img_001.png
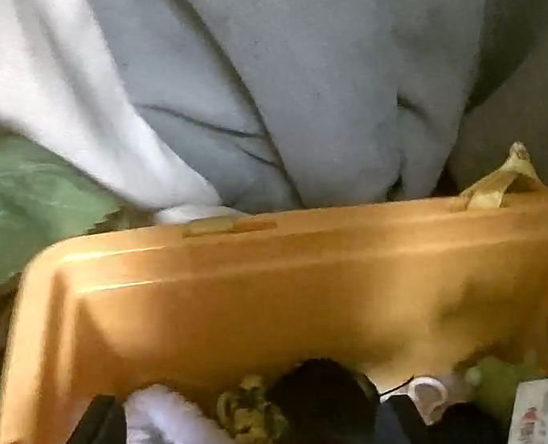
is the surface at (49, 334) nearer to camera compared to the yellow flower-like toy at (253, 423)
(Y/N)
Y
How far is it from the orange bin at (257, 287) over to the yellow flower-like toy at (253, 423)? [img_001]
Estimated: 67mm.
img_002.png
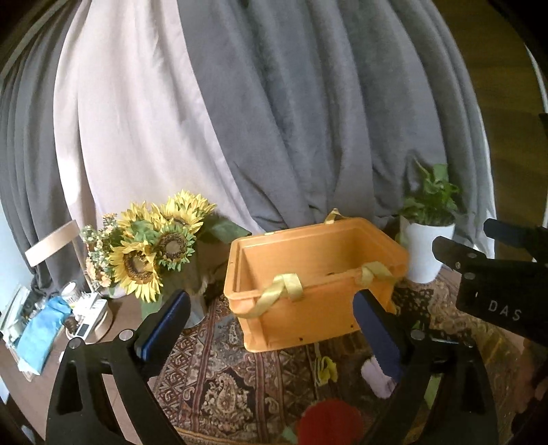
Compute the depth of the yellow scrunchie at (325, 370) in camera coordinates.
About 272mm from the camera.
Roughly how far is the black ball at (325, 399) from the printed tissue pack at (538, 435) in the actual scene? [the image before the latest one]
105mm
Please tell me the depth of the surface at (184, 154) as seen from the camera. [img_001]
The camera is 333mm from the surface at (184, 154).
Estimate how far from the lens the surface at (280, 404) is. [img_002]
I'd estimate 233mm.
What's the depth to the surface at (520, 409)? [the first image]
200mm from the camera.
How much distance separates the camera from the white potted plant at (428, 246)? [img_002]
I'd say 354mm.
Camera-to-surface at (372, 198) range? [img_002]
Around 465mm.
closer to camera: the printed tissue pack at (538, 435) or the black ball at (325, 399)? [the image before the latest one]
The printed tissue pack, it seems.
